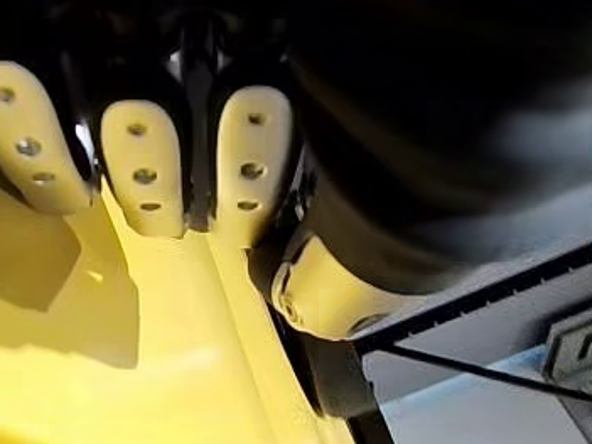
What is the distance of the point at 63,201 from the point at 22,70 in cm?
3.3

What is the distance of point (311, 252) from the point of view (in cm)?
8.6

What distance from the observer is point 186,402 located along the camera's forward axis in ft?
0.42

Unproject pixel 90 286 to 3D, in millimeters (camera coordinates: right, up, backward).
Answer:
(-47, -14, -111)

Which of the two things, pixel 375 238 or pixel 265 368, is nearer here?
pixel 375 238

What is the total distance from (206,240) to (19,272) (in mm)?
145

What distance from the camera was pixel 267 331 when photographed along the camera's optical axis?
267mm

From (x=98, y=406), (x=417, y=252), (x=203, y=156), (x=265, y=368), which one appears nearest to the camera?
(x=417, y=252)

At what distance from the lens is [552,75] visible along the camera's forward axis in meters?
0.06

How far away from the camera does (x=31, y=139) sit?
9.4cm

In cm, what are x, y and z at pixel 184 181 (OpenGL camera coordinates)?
(-2.5, 0.9, -11.4)

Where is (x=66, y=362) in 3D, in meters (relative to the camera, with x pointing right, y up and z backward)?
(-0.045, -0.027, -0.091)

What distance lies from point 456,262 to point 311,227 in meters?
0.03

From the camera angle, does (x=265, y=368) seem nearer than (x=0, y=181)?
No

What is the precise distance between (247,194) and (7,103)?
0.176 ft

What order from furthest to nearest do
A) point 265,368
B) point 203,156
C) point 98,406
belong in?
point 265,368 > point 203,156 > point 98,406

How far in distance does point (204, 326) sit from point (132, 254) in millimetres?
42

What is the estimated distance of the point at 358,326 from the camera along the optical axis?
9.5 centimetres

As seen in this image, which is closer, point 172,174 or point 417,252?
point 417,252

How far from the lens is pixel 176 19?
0.326ft

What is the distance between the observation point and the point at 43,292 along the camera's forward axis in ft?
0.31

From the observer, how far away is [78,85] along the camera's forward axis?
0.09 m
